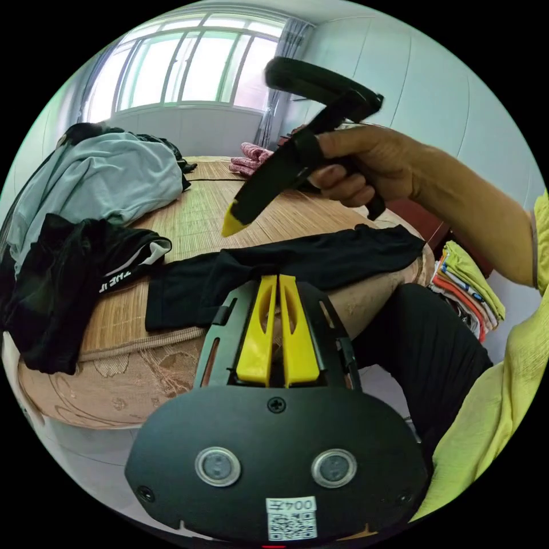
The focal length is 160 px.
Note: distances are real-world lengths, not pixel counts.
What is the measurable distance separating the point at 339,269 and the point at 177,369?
363 mm

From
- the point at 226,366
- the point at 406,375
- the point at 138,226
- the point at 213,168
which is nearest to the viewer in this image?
the point at 226,366

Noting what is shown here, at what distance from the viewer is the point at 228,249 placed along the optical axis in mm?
310

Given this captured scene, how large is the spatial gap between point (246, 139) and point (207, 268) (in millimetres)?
2497

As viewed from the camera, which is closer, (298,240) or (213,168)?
(298,240)

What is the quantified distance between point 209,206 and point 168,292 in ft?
1.247

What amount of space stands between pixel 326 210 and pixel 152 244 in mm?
698

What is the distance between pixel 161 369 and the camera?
16.2 cm

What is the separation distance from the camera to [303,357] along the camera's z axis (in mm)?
68

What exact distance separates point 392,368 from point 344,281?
0.316 metres

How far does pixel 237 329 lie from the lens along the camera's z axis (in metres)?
0.079

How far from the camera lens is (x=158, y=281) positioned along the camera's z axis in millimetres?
222

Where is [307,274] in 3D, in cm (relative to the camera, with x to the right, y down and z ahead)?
(6.2, -0.9, 31.5)

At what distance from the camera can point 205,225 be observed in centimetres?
39.4

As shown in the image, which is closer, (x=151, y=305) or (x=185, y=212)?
(x=151, y=305)

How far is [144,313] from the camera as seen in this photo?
7.57 inches

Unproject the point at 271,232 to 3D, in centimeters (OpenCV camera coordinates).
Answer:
(-1.2, -12.8, 43.2)

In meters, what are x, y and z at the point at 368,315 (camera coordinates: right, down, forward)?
(0.238, 0.093, 0.375)

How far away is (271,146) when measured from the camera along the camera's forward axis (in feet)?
6.426

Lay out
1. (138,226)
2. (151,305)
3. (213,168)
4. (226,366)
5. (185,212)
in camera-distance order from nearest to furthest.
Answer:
(226,366) → (151,305) → (138,226) → (185,212) → (213,168)

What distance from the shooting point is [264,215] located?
50.7cm

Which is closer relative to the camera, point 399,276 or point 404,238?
point 399,276

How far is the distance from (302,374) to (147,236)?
348 mm
